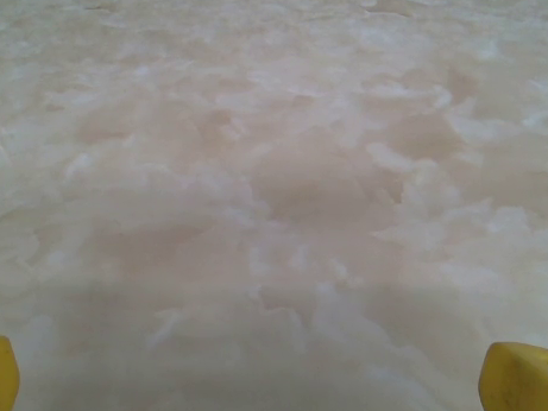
The depth of the surface at (11, 101) is twenty-seven centimetres.
The surface at (502, 238) is at a depth of twenty centimetres.
In this image, the depth of the surface at (476, 320) is roughly eighteen centimetres.
The depth of the surface at (278, 241) is twenty centimetres.
